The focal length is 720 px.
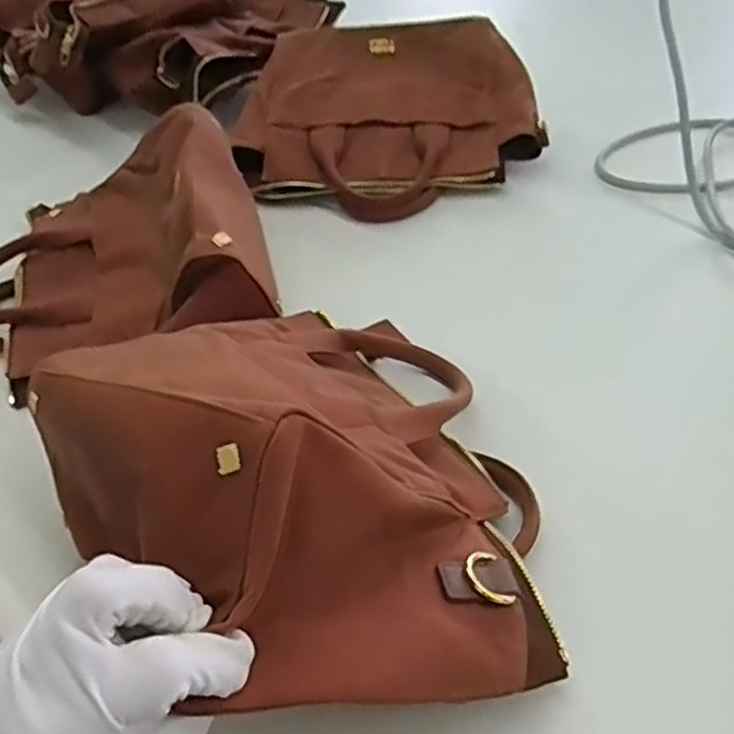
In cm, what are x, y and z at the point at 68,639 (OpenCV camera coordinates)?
(-9.1, 8.3, 21.9)

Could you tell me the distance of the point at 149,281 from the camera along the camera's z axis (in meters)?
0.558

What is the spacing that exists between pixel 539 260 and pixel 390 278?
0.409 feet

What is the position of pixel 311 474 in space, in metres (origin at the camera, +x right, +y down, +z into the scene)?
(-0.021, 0.041, 0.274)

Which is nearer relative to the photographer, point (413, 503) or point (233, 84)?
point (413, 503)

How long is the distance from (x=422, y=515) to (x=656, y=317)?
0.316 meters

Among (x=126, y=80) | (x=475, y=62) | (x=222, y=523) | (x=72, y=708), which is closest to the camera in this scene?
(x=72, y=708)

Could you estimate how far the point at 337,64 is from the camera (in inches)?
28.70

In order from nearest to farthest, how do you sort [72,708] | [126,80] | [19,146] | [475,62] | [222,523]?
[72,708] < [222,523] < [475,62] < [126,80] < [19,146]

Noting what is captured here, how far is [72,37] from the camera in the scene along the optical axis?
2.503 ft

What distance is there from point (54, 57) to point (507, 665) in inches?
29.98

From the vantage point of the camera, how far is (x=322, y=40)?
745mm

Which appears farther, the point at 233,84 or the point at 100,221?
the point at 233,84

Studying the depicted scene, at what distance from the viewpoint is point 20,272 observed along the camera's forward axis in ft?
2.011

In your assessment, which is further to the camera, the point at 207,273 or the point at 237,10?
the point at 237,10

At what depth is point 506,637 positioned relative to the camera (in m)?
0.320

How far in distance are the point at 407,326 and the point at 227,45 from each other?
17.68 inches

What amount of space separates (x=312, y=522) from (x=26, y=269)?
45.2 cm

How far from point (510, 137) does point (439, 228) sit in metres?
0.117

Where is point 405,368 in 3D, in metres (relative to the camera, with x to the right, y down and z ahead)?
(0.027, 0.001, 0.514)

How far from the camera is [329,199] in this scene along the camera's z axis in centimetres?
67.4

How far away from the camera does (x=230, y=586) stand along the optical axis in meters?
0.261

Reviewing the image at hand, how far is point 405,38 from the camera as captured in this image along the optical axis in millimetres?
741
